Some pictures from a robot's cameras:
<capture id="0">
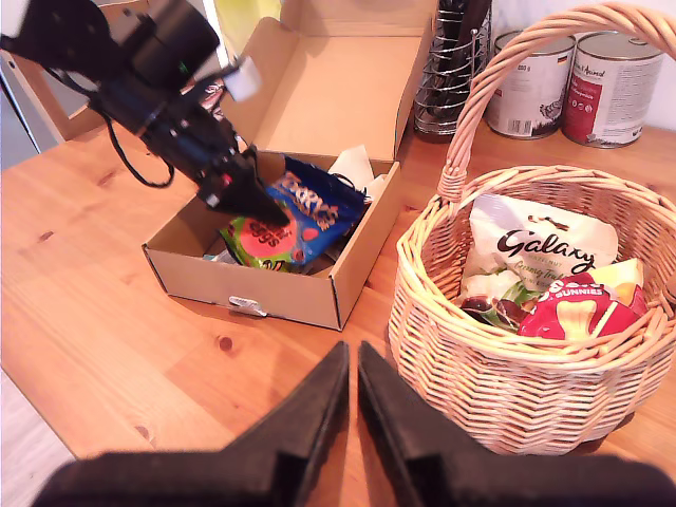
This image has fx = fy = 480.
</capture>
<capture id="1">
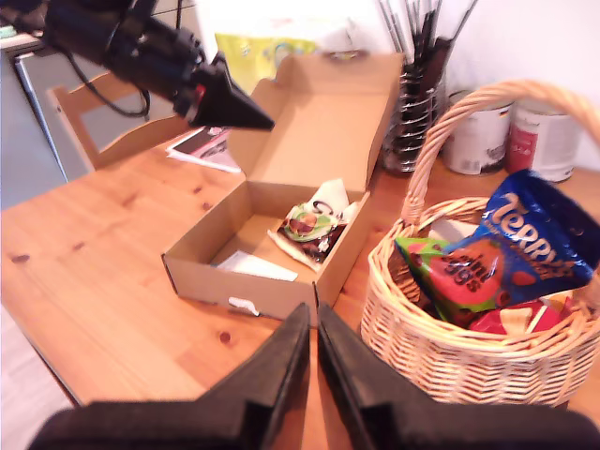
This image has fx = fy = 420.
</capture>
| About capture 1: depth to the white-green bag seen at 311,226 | 556 mm |
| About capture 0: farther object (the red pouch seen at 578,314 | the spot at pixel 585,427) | The red pouch seen at 578,314 |
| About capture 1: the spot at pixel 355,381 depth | 85 mm |
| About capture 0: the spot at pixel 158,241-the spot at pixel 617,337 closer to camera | The spot at pixel 617,337 |
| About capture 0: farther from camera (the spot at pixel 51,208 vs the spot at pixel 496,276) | The spot at pixel 51,208 |
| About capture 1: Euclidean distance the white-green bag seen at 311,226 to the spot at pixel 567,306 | 311 mm |
